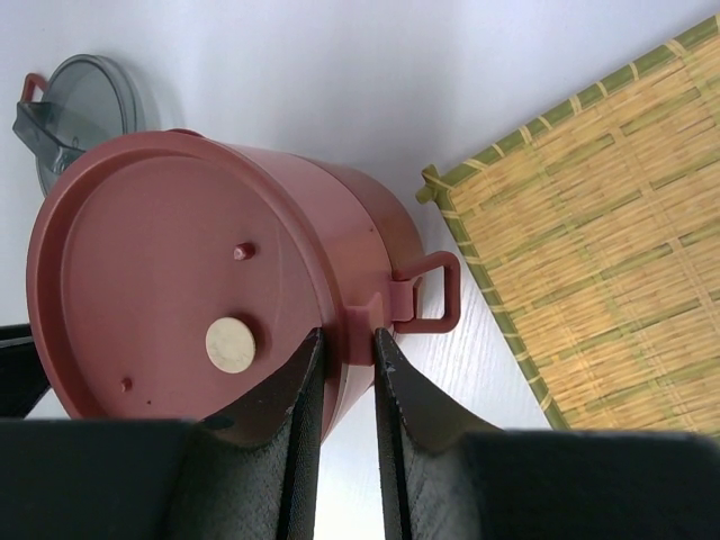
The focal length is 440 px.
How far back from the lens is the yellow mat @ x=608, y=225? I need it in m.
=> Approximately 0.251 m
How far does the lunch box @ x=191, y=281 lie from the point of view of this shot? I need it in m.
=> Approximately 0.168 m
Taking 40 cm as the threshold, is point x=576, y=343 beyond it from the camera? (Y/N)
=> N
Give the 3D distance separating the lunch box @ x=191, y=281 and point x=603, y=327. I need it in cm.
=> Approximately 23.0 cm
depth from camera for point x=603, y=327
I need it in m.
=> Approximately 0.260 m
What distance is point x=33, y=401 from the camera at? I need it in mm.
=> Approximately 219 mm
